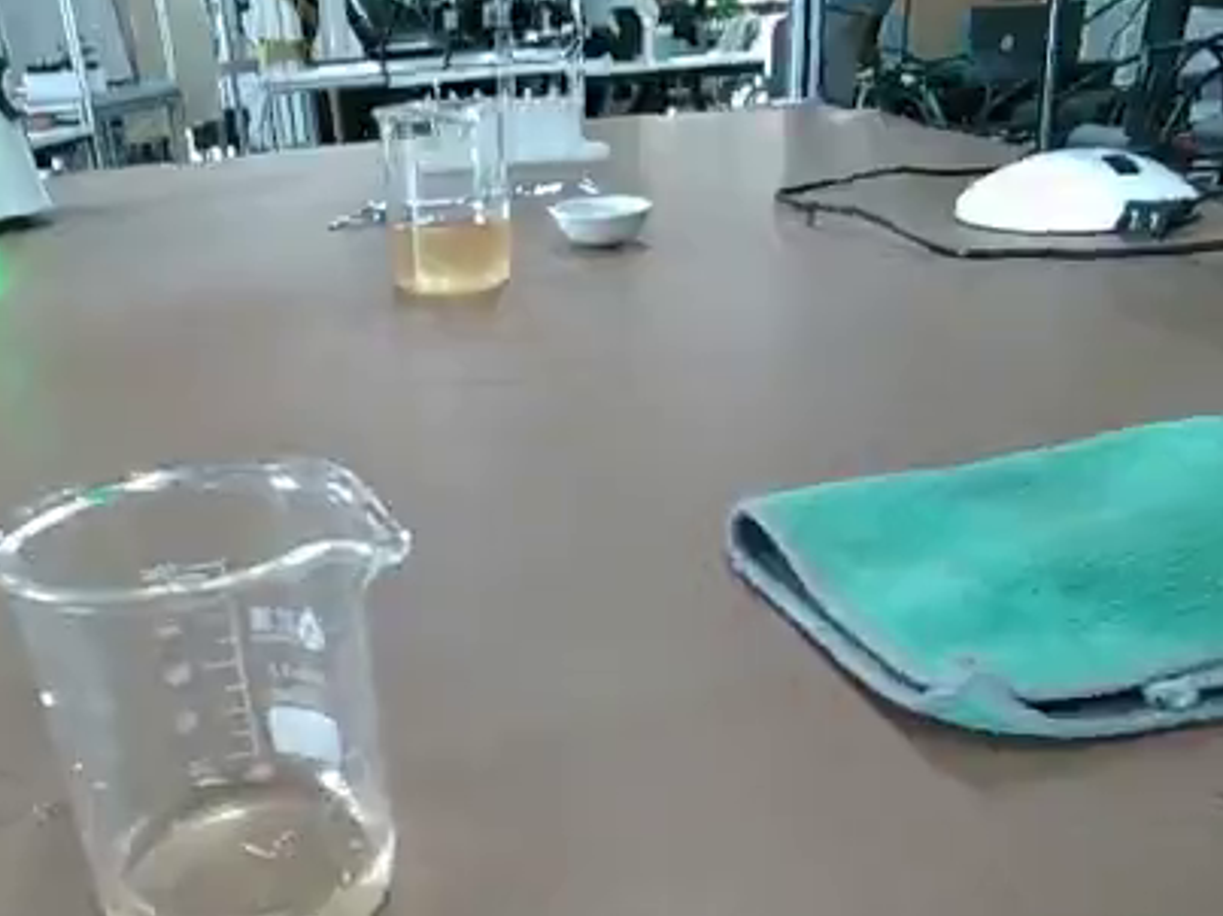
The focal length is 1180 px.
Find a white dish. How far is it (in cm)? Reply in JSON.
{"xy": [608, 219], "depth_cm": 75.7}
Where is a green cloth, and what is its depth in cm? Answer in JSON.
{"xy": [1175, 574], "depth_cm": 26.4}
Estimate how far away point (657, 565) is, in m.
0.326
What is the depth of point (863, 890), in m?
0.201
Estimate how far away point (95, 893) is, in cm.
21.7
